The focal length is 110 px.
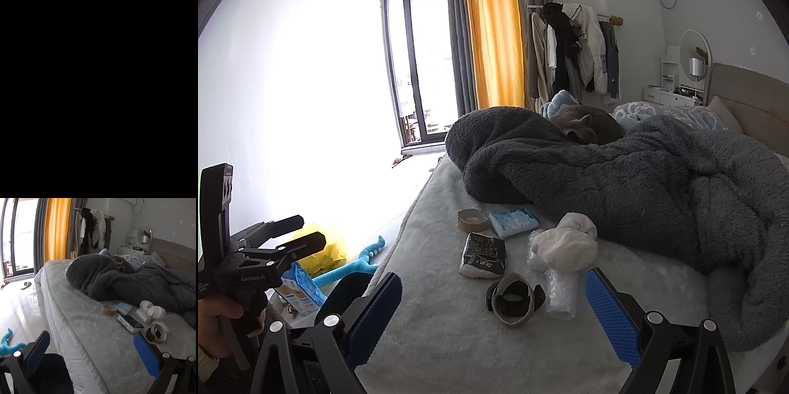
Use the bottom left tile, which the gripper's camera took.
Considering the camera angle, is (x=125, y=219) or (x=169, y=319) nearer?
(x=169, y=319)

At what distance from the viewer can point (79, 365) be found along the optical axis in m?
0.205

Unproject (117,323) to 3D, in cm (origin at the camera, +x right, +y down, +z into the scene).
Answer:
(6.1, 8.2, 31.2)

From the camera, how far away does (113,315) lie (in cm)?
34.5

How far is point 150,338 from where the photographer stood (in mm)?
248

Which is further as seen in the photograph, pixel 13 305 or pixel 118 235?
pixel 118 235

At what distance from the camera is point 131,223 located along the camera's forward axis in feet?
7.465

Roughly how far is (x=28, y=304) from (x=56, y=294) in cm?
86.4

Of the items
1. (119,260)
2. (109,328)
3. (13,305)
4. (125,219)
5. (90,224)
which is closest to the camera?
(109,328)

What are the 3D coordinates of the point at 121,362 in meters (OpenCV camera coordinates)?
(0.054, 0.141, 0.189)

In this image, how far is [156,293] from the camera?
1.404 ft

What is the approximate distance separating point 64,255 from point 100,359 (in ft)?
6.479

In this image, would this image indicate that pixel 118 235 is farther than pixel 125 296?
Yes

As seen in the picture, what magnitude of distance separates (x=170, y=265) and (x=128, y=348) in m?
1.925

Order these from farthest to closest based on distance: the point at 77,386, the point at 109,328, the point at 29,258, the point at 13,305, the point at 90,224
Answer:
the point at 29,258, the point at 90,224, the point at 13,305, the point at 109,328, the point at 77,386

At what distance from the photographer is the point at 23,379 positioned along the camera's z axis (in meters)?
0.034

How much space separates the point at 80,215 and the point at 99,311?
181.5 centimetres

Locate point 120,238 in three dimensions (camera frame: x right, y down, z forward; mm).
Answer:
(584, -1463, 2372)

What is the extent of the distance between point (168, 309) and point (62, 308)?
0.473 metres

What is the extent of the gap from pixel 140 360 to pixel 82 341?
0.150 metres

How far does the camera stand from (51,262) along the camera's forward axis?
3.378 feet

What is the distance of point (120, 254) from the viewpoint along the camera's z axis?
8.083 feet

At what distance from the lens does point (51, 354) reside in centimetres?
33.7
